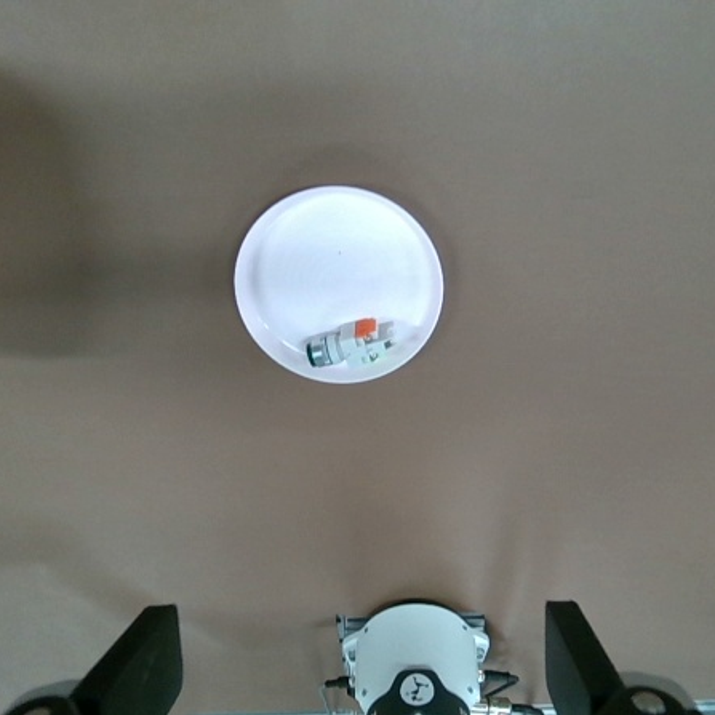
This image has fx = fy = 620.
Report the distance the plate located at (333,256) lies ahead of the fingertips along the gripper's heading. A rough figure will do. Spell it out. sixteen inches
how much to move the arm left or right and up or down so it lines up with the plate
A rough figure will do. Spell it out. two inches left and five inches up
